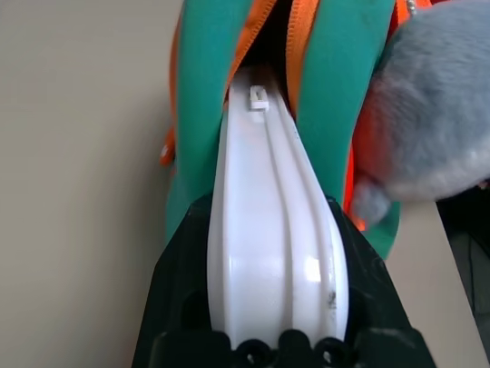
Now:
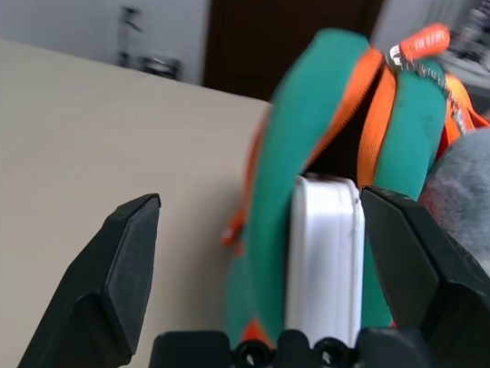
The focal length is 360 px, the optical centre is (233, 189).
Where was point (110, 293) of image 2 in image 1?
on the gripper
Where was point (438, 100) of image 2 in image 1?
out of view
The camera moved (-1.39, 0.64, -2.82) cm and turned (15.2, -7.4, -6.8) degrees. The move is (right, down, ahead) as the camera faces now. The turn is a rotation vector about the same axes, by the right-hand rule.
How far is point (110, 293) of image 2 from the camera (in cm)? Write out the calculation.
In image 1: it moves with the camera, so can't triangulate
Depth: about 8.0 cm
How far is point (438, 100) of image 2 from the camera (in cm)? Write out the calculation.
In image 1: out of view, so can't triangulate
Depth: about 16.2 cm
